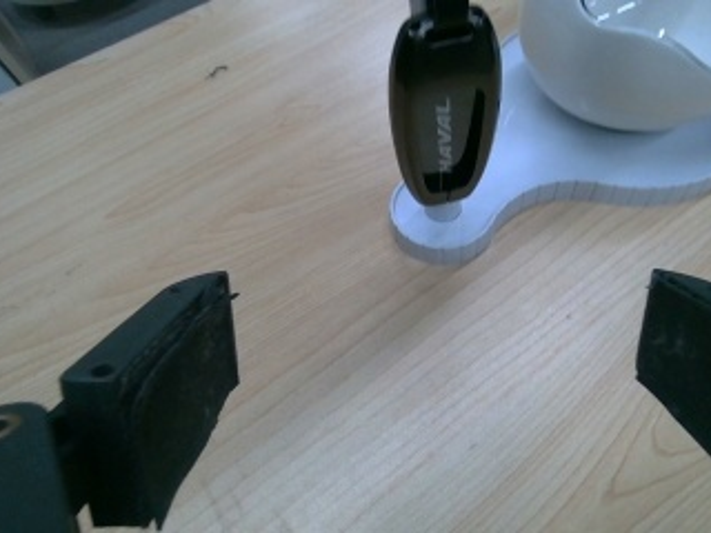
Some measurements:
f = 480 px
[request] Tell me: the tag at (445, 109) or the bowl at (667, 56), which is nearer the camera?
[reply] The tag.
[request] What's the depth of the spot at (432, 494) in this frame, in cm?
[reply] 19.9 cm.
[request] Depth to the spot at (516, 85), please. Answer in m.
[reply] 0.302 m.
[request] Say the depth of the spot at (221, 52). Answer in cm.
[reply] 39.1 cm.
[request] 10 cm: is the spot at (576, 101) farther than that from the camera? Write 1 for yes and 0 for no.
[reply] 1
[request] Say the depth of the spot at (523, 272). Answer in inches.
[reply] 9.7 in.
